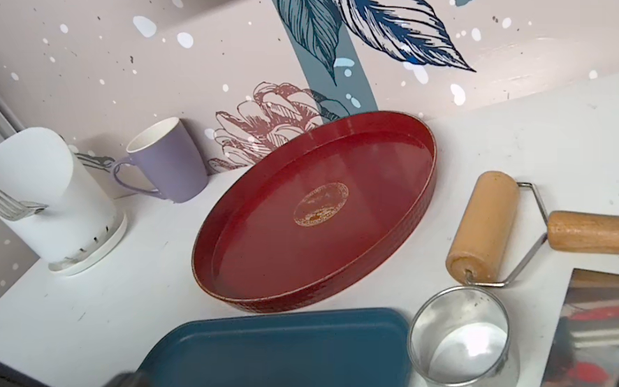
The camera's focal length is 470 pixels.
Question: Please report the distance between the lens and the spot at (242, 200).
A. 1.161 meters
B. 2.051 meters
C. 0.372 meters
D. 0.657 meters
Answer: D

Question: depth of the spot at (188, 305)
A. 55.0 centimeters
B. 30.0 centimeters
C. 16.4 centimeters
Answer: A

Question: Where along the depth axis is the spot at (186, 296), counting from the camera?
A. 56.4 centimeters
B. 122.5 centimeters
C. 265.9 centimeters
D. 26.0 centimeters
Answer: A

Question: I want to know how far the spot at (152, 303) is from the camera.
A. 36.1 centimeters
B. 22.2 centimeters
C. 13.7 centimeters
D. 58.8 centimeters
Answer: D

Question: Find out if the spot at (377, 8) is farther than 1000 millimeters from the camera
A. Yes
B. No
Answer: B

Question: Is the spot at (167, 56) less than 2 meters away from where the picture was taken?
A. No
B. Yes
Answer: B

